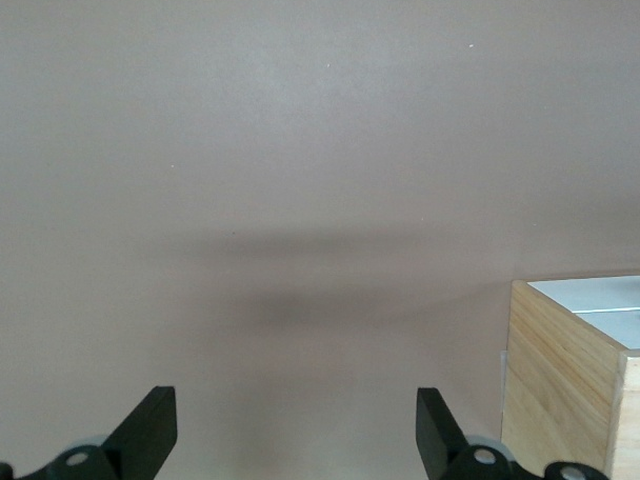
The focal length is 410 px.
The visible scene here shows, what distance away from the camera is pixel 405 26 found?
45.9 centimetres

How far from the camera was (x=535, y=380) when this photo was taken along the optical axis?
1.622 feet

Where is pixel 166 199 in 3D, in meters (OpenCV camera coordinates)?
(-0.187, -0.050, 0.500)

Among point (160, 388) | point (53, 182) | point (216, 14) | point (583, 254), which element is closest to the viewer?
point (160, 388)

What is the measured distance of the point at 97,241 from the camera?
1.675 ft

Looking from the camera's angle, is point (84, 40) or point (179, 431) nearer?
point (84, 40)

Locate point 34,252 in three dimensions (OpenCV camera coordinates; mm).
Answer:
(-359, 15, 511)

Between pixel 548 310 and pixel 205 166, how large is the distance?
1.426ft

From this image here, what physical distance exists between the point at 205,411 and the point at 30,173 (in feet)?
1.245

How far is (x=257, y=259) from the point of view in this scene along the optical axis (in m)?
0.521

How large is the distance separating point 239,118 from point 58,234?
270mm

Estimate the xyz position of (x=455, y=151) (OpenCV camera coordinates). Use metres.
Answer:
(0.164, -0.108, 0.494)

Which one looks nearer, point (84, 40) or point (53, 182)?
point (84, 40)

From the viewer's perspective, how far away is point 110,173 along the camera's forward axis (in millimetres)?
491

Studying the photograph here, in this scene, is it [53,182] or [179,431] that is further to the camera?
[179,431]

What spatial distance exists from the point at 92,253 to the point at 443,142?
1.501 feet

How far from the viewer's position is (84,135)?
0.480 m

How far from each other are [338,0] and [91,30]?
10.95 inches

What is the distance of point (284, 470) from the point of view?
593mm

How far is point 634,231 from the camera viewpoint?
52.3 cm

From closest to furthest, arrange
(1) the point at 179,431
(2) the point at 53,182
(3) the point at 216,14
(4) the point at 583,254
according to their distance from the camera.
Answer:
(3) the point at 216,14, (2) the point at 53,182, (4) the point at 583,254, (1) the point at 179,431

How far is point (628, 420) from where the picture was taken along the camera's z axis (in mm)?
359

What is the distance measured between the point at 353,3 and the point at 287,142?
169mm
